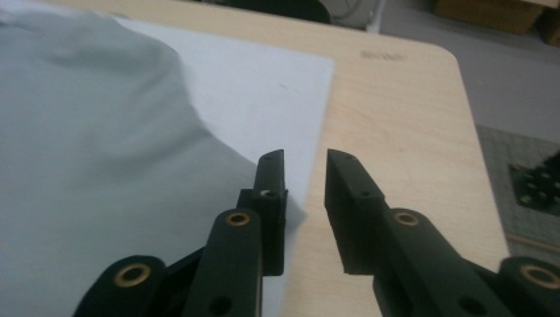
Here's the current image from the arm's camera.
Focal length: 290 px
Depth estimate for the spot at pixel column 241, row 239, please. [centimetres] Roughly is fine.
6
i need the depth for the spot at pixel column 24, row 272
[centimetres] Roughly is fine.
12
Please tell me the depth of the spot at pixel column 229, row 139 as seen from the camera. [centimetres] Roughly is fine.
18
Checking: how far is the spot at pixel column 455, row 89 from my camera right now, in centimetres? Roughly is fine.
25
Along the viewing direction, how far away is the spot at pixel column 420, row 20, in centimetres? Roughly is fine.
167
